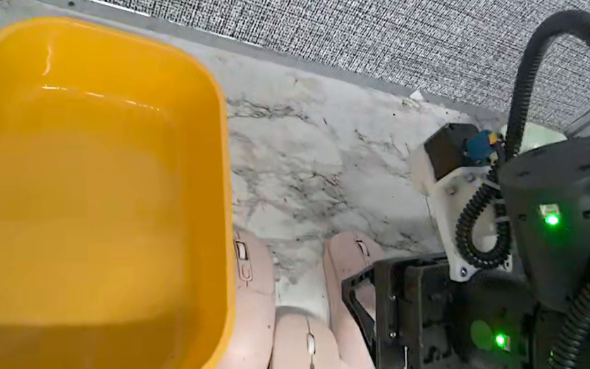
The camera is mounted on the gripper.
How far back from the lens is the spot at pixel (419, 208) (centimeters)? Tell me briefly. Its depth is about 51.1 cm.
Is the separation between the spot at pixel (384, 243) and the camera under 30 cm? no
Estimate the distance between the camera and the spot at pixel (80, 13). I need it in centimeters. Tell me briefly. That's 42.7 cm.
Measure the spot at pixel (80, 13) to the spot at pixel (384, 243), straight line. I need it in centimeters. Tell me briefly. 35.0 cm
